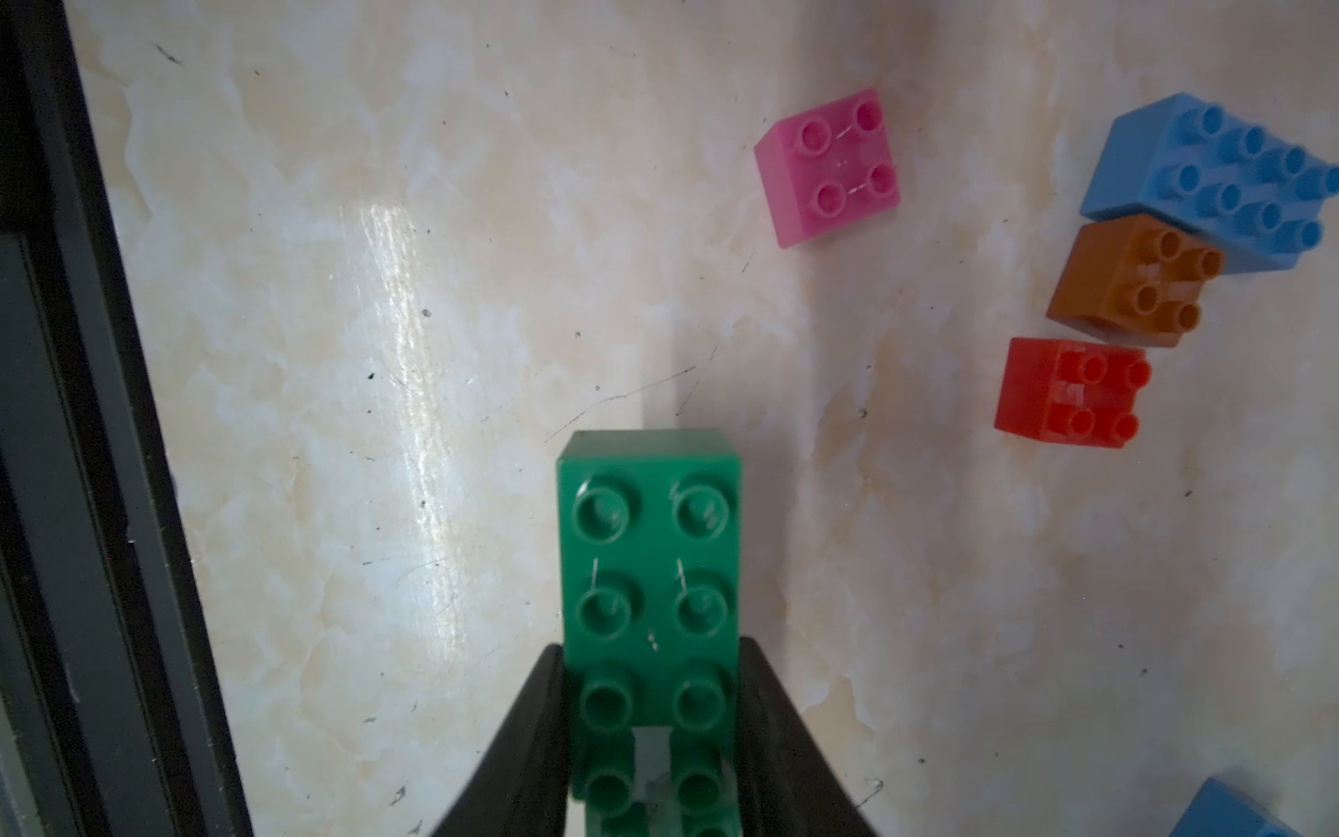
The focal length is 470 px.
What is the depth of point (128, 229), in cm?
13.6
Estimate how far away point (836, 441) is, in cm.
16.7
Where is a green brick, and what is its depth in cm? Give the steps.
Position in the image: (648, 486)
Edges: (564, 634), (738, 631)
Size in the image = √((738 - 564)² + (634 - 631)²) = 174 px
Physical size ≈ 2.9 cm
Distance from the camera = focal length · physical size / size in the image = 470 · 2.9 / 174 = 7.8 cm
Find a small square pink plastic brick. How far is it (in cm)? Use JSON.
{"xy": [825, 158], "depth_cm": 13.5}
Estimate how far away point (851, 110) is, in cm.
13.1
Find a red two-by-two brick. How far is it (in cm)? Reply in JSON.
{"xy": [1071, 388], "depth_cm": 15.4}
